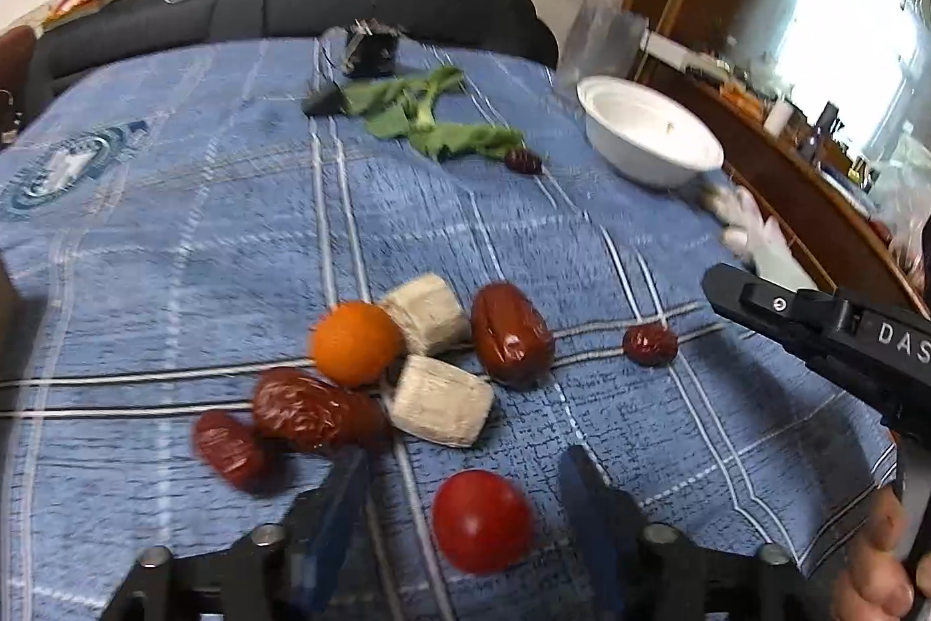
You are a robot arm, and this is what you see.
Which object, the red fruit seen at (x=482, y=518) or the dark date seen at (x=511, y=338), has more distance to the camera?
dark date
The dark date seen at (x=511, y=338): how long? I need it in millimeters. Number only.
45
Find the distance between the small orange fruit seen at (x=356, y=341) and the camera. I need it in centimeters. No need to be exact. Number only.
13
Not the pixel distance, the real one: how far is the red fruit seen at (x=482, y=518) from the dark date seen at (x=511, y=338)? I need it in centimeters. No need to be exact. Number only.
7
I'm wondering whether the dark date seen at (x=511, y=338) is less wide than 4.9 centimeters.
yes
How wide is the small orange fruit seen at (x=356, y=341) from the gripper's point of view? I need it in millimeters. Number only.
27
